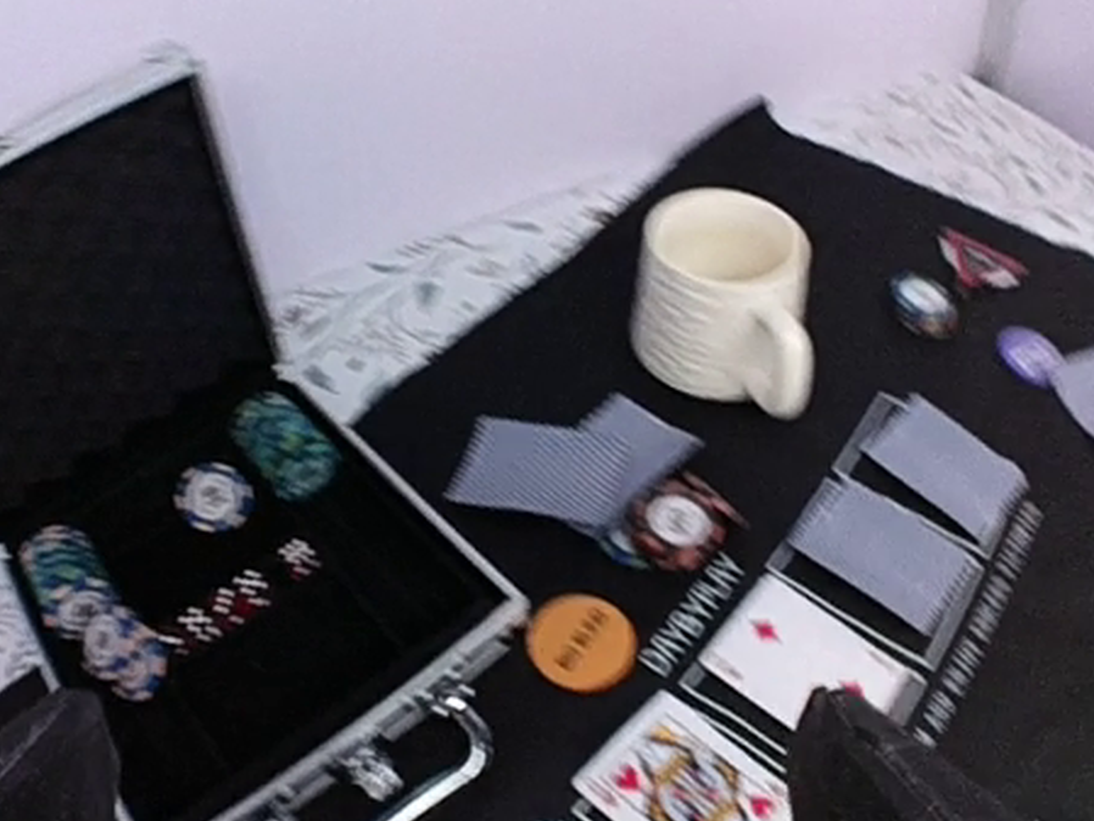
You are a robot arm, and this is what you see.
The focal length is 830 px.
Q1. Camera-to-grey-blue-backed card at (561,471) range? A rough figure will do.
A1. 44cm.

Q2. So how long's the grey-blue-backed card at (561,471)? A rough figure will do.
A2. 9cm.

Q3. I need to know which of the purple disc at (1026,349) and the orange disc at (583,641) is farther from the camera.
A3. The purple disc.

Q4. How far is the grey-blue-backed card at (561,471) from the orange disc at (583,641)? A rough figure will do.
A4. 10cm.

